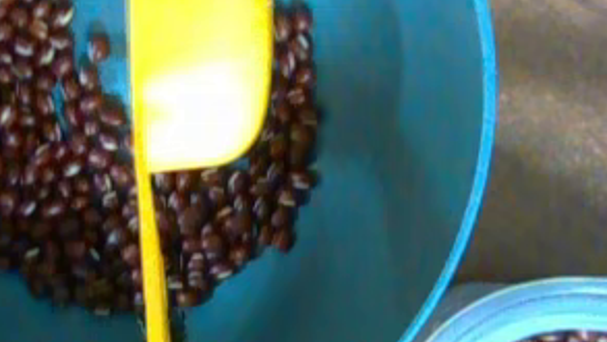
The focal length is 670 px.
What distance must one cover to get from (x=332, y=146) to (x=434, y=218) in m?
0.050

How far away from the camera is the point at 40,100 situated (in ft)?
0.603

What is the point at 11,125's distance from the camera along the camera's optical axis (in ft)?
0.599

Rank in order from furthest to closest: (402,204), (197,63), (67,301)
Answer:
(67,301) → (402,204) → (197,63)

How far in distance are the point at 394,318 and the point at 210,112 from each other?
5.9 centimetres

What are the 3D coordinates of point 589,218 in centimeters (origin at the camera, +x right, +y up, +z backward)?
(9.7, -1.7, -25.4)

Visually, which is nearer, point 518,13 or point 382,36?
point 382,36

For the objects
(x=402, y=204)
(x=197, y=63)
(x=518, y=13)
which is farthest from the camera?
(x=518, y=13)

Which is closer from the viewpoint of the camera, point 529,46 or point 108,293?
point 108,293

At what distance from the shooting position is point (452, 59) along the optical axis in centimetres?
14.8

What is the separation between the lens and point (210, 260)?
196mm

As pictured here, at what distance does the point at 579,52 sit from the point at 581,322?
0.103 m

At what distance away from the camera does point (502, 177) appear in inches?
9.76

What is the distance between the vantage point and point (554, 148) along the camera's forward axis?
0.814ft

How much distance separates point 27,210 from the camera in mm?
186

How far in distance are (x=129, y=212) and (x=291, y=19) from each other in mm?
71

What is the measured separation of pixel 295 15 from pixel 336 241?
0.207 ft

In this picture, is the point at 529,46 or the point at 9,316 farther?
the point at 529,46

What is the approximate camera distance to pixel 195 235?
0.636 feet

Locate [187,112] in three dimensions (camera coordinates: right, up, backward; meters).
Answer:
(-0.025, 0.012, -0.142)

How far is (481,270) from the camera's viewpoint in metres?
0.252

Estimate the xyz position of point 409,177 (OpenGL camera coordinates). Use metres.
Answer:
(0.024, -0.002, -0.165)

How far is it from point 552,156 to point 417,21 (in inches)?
4.37
